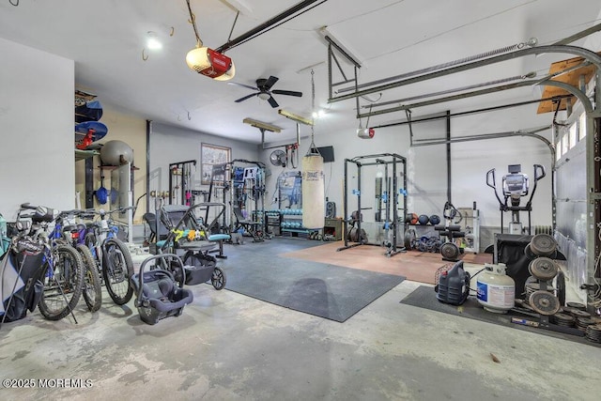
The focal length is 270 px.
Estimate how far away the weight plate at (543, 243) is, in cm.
286.3
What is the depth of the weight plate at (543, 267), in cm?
278.1
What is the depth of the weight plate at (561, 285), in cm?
291.4
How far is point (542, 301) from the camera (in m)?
2.689
